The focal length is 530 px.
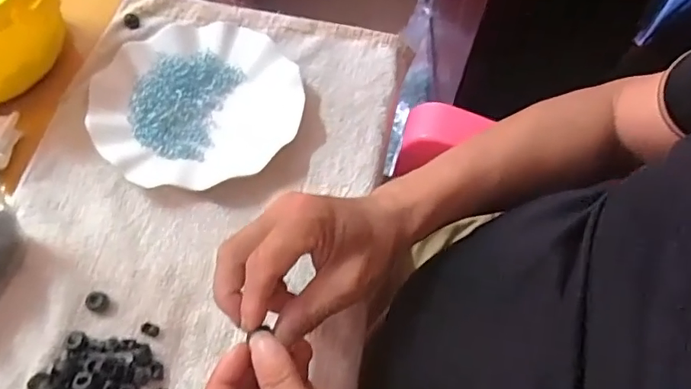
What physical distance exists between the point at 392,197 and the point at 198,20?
31.7 cm

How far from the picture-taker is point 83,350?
0.376 m

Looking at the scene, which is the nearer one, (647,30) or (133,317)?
(133,317)

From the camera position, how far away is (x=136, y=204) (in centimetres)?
44.0

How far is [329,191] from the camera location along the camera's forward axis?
0.474 meters

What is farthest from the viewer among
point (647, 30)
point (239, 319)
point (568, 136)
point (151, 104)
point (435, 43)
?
point (435, 43)

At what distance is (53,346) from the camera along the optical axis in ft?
1.214

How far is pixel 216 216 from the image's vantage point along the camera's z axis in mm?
434

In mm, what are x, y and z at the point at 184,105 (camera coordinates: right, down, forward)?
(-146, -81, 484)

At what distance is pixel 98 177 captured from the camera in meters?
0.447

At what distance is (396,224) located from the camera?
1.142 ft

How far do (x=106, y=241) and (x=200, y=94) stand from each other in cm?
15.6

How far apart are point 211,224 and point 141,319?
0.088 m

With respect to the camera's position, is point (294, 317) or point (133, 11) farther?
point (133, 11)

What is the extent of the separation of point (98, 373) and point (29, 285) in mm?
102

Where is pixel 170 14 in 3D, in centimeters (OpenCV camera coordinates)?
(-18.2, -18.8, 55.4)

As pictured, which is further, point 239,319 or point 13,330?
point 13,330

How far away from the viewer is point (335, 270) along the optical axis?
0.329 metres

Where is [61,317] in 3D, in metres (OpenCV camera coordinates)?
(-0.204, 0.089, 0.384)

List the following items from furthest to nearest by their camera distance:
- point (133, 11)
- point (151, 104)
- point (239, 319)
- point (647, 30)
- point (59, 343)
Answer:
point (647, 30), point (133, 11), point (151, 104), point (59, 343), point (239, 319)

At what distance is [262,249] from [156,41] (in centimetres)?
29.6

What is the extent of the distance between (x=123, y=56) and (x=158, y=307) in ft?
0.783

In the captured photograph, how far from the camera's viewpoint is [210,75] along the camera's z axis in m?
0.501
